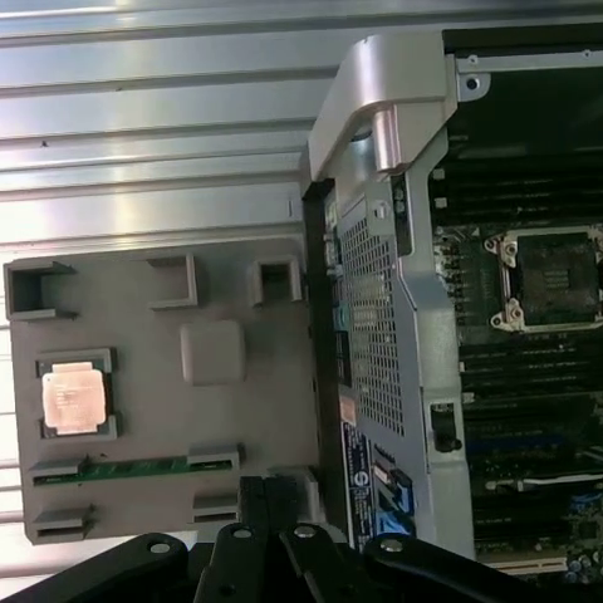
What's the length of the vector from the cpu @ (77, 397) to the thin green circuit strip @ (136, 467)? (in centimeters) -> 6.5 centimetres.
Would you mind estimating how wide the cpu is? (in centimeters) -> 4.3 centimetres.
